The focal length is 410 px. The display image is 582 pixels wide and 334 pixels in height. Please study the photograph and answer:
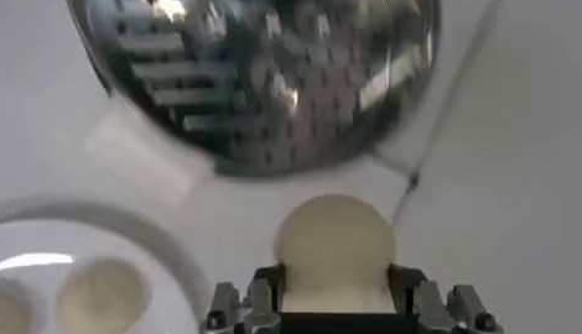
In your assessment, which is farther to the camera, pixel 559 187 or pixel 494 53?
pixel 494 53

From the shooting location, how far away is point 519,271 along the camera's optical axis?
21.11 inches

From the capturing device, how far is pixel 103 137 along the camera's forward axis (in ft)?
1.532

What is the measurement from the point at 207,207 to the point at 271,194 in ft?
0.269

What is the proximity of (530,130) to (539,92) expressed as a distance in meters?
0.079

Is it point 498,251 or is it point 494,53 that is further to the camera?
point 494,53

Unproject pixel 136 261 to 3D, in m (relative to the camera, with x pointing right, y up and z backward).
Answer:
(-0.176, -0.109, -0.474)

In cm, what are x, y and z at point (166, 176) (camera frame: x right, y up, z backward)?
(-14.5, -1.1, -48.6)

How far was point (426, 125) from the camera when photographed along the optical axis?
603 mm

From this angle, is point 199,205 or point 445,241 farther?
point 445,241

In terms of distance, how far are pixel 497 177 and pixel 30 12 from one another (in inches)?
24.87

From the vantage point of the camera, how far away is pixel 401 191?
1.922 ft

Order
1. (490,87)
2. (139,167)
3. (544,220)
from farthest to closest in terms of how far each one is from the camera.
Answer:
(490,87) → (544,220) → (139,167)

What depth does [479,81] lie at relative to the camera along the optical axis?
0.636m

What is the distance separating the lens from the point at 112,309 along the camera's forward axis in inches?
17.98

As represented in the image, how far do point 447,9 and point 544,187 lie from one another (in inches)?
12.02

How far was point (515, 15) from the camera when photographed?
26.05 inches

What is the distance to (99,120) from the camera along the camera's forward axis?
46.6 centimetres

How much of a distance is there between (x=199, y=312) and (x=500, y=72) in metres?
0.586

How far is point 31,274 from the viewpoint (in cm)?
43.3

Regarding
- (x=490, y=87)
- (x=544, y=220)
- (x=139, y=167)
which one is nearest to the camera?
(x=139, y=167)

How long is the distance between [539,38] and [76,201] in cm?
74.5

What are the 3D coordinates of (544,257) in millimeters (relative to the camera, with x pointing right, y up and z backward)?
(353, -127, -536)
